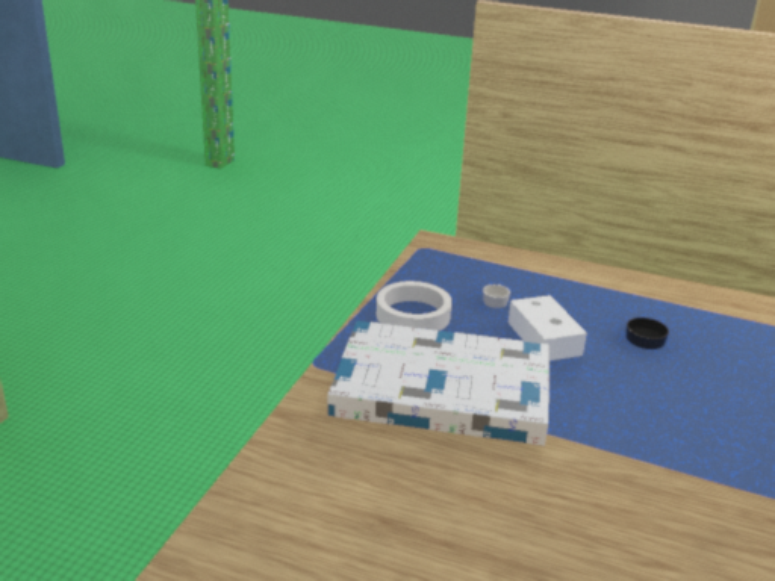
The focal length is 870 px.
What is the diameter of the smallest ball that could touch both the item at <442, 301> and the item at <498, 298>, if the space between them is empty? 0.054 m
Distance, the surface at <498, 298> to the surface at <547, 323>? 0.098 m
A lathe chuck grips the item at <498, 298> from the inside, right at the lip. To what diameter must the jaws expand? 0.032 m
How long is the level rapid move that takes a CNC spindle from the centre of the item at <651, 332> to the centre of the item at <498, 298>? 0.195 m
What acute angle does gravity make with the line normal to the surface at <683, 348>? 0 deg
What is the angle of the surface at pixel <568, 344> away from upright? 1 deg
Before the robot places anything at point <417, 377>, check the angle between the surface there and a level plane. 0 deg
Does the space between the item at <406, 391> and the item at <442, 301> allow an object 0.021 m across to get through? yes
